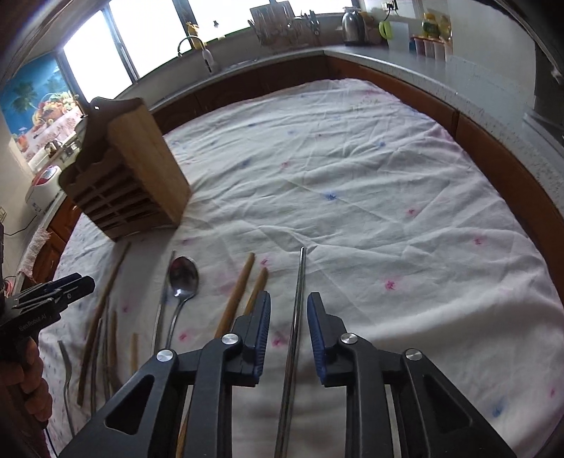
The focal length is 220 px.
farther from lens, the lone metal chopstick at pixel (296, 317) or pixel (228, 239) - Pixel (228, 239)
pixel (387, 228) depth - 155 millimeters
pixel (153, 123) depth from viewpoint - 177 millimeters
